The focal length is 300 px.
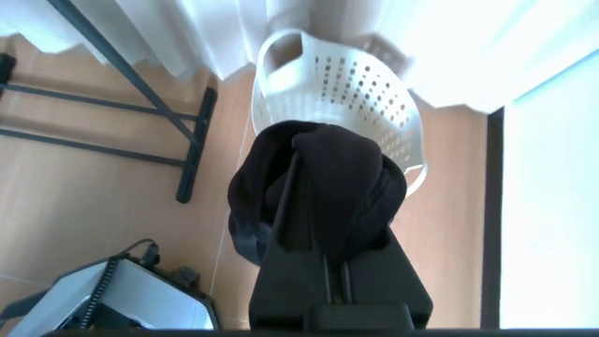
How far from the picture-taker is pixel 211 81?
111.5cm

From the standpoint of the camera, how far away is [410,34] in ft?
2.552

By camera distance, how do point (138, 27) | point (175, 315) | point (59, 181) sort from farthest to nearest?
1. point (59, 181)
2. point (138, 27)
3. point (175, 315)

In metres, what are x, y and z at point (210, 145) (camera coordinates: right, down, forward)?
(-0.307, -0.084, 1.059)

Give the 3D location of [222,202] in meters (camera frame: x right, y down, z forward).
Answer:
(-0.252, 0.110, 1.008)

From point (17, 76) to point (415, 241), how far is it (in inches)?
61.00

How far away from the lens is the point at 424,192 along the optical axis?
1027 mm

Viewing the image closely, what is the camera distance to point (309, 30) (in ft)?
2.749

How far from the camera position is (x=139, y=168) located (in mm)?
1037

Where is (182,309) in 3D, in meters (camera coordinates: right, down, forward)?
(-0.267, 0.322, 0.693)

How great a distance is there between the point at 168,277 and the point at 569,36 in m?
1.095

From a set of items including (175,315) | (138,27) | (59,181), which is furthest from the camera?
(59,181)

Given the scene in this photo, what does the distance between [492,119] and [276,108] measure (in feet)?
2.504

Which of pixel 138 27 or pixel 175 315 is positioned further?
pixel 138 27

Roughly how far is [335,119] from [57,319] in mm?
942

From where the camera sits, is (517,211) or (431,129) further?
(431,129)

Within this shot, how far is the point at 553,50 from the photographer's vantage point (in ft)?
2.435

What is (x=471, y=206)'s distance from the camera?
1.019 m

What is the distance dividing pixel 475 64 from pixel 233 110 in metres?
0.771

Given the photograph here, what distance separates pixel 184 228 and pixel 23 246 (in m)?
0.525

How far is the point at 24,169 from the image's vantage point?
103.3 centimetres

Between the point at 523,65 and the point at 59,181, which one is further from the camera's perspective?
the point at 59,181

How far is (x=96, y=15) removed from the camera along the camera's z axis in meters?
0.866
